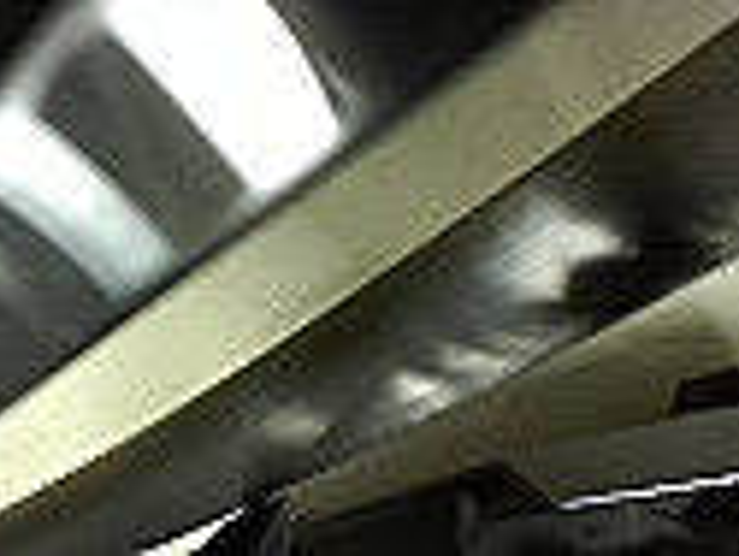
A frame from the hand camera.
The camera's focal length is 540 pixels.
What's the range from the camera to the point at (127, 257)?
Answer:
0.170 meters or so.
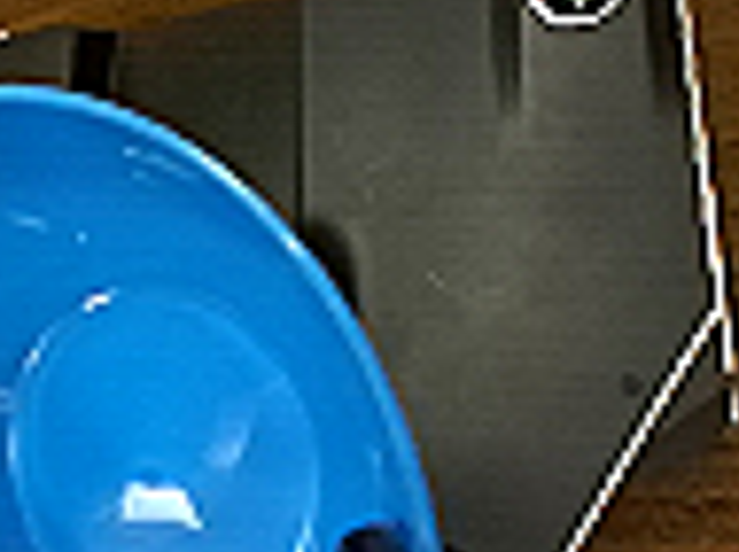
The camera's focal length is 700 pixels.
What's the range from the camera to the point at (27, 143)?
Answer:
0.137 meters or so.
